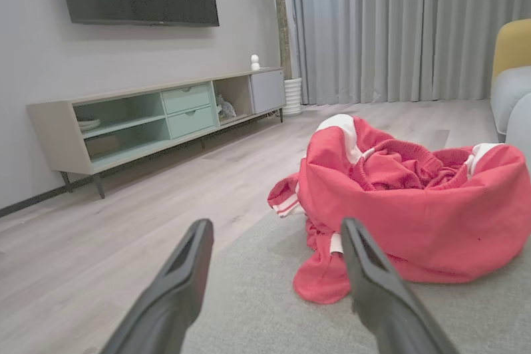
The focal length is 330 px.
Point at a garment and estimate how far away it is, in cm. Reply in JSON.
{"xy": [421, 215], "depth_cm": 23.3}
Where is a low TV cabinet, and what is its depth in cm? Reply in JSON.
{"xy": [162, 115], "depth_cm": 195.2}
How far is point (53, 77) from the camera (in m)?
1.711
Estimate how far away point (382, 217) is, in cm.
24.3
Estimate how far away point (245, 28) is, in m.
3.016
